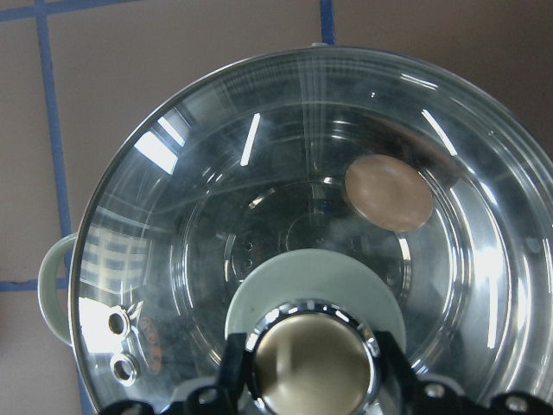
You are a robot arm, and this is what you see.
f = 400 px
### Range to the surface at (339, 108)? Use m.
0.223

### Range to the surface at (240, 64)? Use m.
0.191

### Range to the surface at (486, 174)? Use m.
0.200

### Range to the surface at (159, 218)? Use m.
0.228

### Range to the surface at (71, 402)? Use m.
0.363

